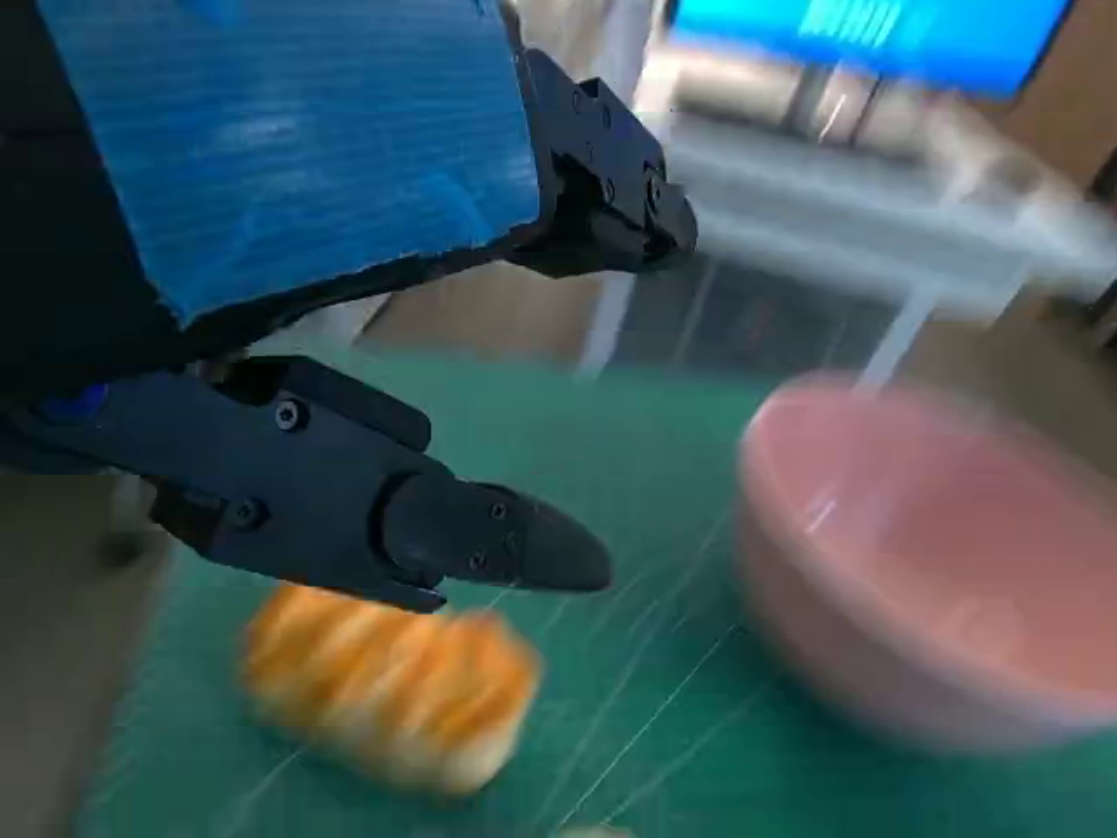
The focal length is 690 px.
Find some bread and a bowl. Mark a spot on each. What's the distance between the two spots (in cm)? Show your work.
Bread: at (421, 697), depth: about 24.1 cm
Bowl: at (929, 554), depth: about 37.8 cm
Offset in the image plane: about 25.6 cm
Depth offset = 37.8 - 24.1 = 13.7 cm
Total distance = sqrt(offset in the image plane^2 + depth offset^2) = sqrt(25.6^2 + 13.7^2) = 29.0 cm
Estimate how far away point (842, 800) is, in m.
0.293
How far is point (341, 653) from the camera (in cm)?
24.6
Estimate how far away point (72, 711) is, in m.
1.036
